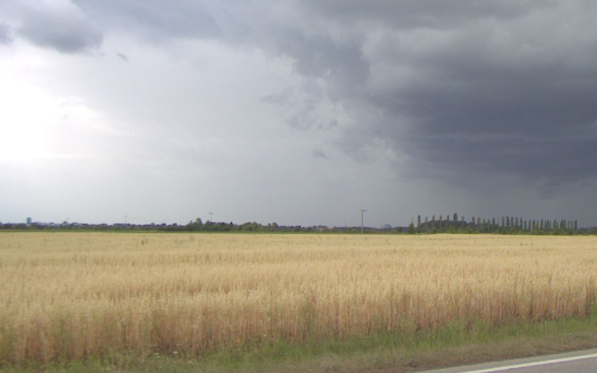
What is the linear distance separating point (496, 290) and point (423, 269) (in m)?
1.75

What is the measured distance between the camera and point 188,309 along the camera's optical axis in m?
7.63

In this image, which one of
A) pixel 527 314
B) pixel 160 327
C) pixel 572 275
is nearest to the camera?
pixel 160 327

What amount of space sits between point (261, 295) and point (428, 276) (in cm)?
320

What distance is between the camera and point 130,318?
23.6 feet

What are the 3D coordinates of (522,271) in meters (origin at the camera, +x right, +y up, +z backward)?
(4.00, -1.46, -10.61)

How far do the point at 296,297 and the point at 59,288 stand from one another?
332 cm

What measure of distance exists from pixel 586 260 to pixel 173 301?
32.1ft

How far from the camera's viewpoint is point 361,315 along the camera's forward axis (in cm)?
865

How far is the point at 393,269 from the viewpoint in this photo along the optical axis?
10945 mm

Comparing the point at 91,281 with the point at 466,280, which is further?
the point at 466,280

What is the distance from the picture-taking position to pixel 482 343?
300 inches

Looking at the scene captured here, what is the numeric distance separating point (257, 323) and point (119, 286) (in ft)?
6.94

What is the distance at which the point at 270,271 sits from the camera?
10.1m

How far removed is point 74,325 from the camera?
715 cm

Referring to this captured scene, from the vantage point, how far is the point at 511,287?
32.6 ft

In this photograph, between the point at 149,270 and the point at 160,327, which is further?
the point at 149,270

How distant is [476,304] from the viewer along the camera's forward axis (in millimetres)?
9391

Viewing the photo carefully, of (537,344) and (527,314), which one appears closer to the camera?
(537,344)

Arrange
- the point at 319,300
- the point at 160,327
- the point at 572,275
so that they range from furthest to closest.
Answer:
the point at 572,275 → the point at 319,300 → the point at 160,327

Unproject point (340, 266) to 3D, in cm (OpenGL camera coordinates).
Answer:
(75, -137, -1085)

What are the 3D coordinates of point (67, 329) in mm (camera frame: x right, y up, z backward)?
(-2542, -1535, -6996)

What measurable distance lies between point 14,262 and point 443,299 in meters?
7.44
